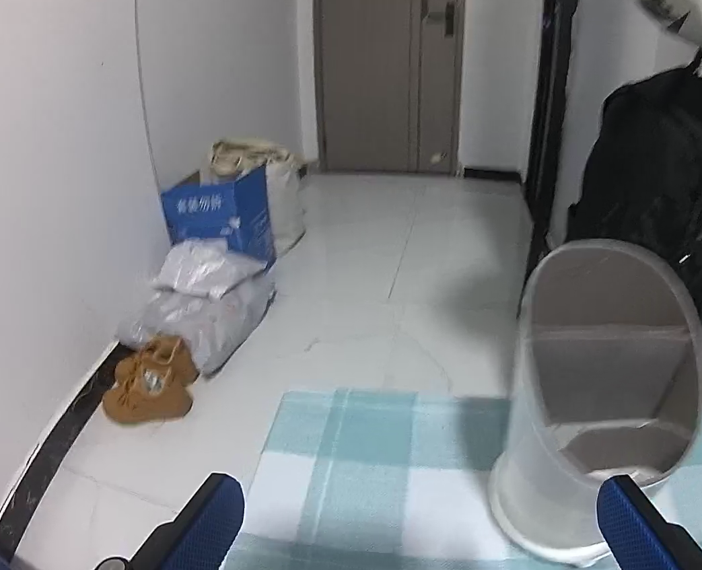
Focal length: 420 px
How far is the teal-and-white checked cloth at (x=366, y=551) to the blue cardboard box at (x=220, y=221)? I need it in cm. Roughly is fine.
~118 centimeters
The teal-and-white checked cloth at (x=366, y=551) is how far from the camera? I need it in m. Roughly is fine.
~0.23 meters
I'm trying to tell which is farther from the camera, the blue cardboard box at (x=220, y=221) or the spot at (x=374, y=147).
The spot at (x=374, y=147)
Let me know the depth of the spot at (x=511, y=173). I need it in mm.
~2360 millimeters
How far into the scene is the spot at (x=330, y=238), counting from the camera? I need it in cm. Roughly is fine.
~173 centimeters
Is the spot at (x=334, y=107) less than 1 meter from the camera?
No
